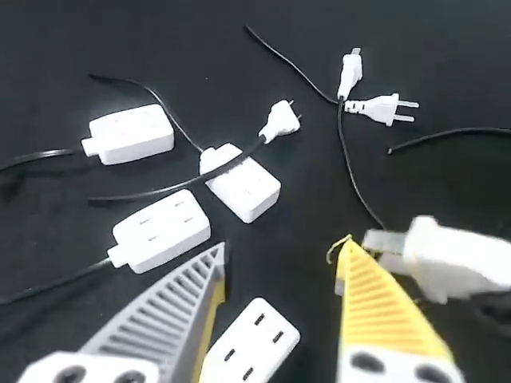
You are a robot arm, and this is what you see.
| the white socket block near 249,191 camera depth | 8.9 inches |
| the white corded block near 130,135 actual length | 2.3 inches |
| the white corded block near 130,135 grip opening | 1.3 inches |
| the white corded block near 130,135 depth from viewpoint | 9.4 inches |
